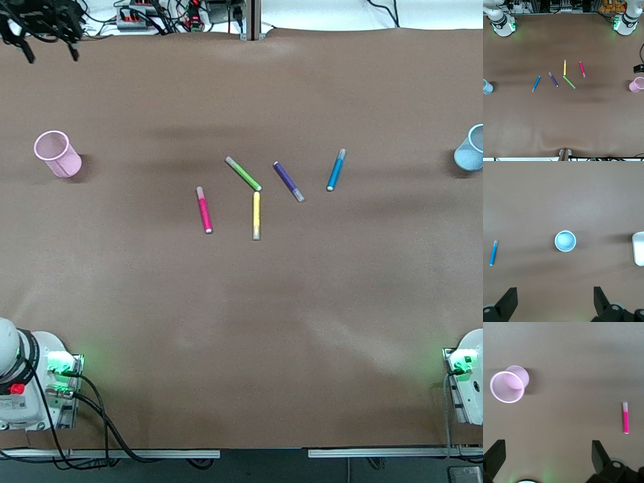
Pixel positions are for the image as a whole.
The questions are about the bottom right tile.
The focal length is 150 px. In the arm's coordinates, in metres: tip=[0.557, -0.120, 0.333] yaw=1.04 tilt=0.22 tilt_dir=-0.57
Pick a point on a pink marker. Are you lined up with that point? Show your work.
Pink marker: pixel (625, 418)
Going straight down, the gripper lands at: (555, 381)
Gap right in the image ≈ 0.252 m
Gap up in the image ≈ -0.141 m
Image right, in the arm's axes = (cos(yaw), sin(yaw)) = (cos(1.04), sin(1.04)) = (0.506, 0.862)
Image up, in the arm's axes = (-sin(yaw), cos(yaw)) = (-0.862, 0.506)
Move = gap right · image right + gap up · image up = 0.252 · (0.506, 0.862) + (-0.141) · (-0.862, 0.506) = (0.249, 0.146) m
New position = tip + move = (0.557, -0.120) + (0.249, 0.146) = (0.806, 0.026) m
Distance to move = √(0.249² + 0.146²) = 0.289 m
Lined up (within 0.02 m)? 0.289 ≥ 0.02, so no
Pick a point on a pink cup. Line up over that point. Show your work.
Pink cup: pixel (509, 385)
Going straight down, the gripper lands at: (555, 381)
Gap right in the image ≈ -0.152 m
Gap up in the image ≈ -0.009 m
Image right, in the arm's axes = (cos(yaw), sin(yaw)) = (cos(1.04), sin(1.04)) = (0.506, 0.862)
Image up, in the arm's axes = (-sin(yaw), cos(yaw)) = (-0.862, 0.506)
Move = gap right · image right + gap up · image up = -0.152 · (0.506, 0.862) + (-0.009) · (-0.862, 0.506) = (-0.069, -0.136) m
New position = tip + move = (0.557, -0.120) + (-0.069, -0.136) = (0.488, -0.256) m
Distance to move = √((-0.069)² + (-0.136)²) = 0.153 m
Lined up before moving (within 0.02 m)? 0.153 ≥ 0.02, so no
